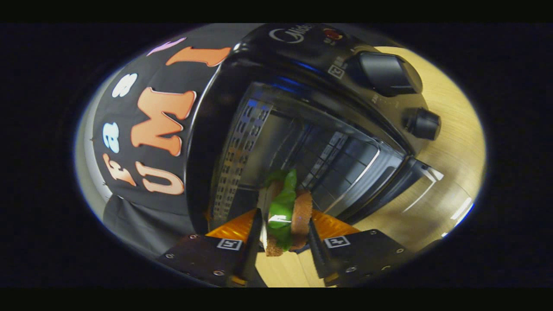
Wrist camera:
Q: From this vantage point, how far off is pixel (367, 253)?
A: around 1.8 inches
